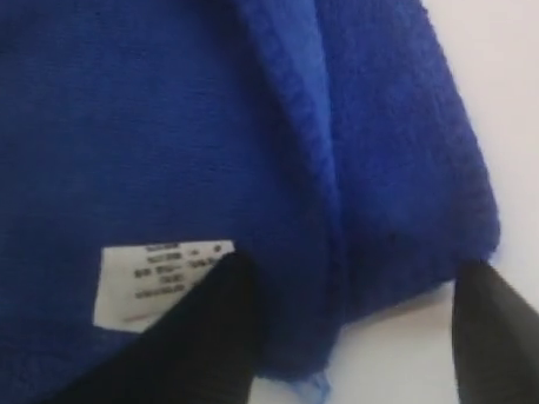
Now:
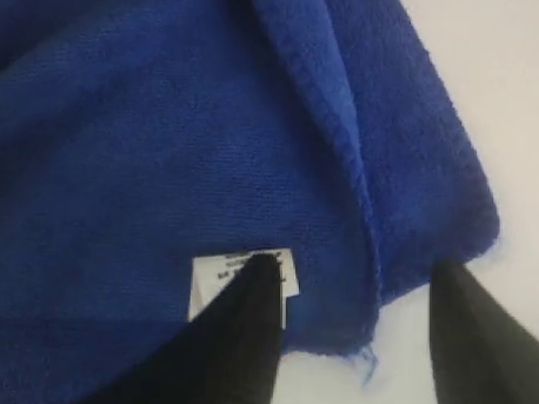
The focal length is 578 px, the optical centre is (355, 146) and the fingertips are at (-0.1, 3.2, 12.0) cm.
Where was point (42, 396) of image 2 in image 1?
out of view
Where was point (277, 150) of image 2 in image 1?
[220, 115]
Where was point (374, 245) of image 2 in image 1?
[340, 247]
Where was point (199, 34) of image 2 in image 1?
out of view
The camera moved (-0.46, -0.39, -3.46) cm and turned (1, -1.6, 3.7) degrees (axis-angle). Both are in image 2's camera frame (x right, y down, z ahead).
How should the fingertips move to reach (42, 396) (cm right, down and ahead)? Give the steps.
Match in image 1: out of view, so can't triangulate
Depth by eye: about 15.1 cm
Right of the camera: about -8.1 cm
Down from the camera: about 6.4 cm
Offset = (right, down, depth) - fingertips = (-8.1, 6.4, 15.1) - (-0.1, 3.2, 12.0) = (-8.0, 3.2, 3.1) cm
Between the fingers? no
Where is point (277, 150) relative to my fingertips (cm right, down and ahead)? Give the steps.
Match in image 1: (220, 115)
Lens distortion: small
With the camera's turn undone = (220, 115) rotated by (-1, 1.6, -3.7) degrees = (236, 133)
Parallax in x = 236 - 277 = -41 px
Pixels from centre = 236 - 355 = -119 px
Depth = (focal length * move right - pixels from centre * move ahead) / parallax = (578 * (-0.46) - (-119) * (-3.46)) / (-41) = (-265.88 - 411.74) / (-41) = -677.62 / (-41) = 16.5 cm
Right of the camera = (x - centre x) * depth / focal length = (277 - 355) * 16.5 / 578 = -2.2 cm
Down from the camera = (y - centre y) * depth / focal length = (150 - 146) * 16.5 / 578 = 0.1 cm
Offset = (right, down, depth) - fingertips = (-2.2, 0.1, 16.5) - (-0.1, 3.2, 12.0) = (-2.1, -3.1, 4.5) cm
Between the fingers? no
